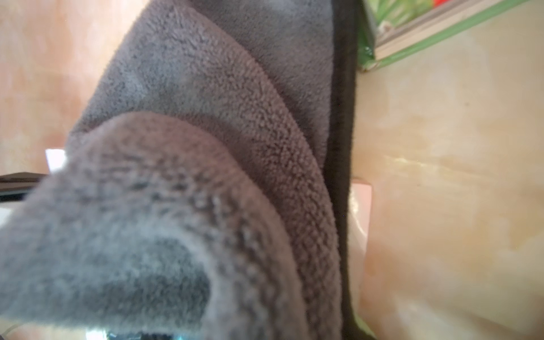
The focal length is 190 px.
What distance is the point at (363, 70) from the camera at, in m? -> 0.08
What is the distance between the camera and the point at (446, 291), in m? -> 0.08
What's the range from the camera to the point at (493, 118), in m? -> 0.07
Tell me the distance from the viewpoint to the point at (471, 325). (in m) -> 0.08
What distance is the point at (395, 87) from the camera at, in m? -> 0.08
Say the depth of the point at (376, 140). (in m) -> 0.09
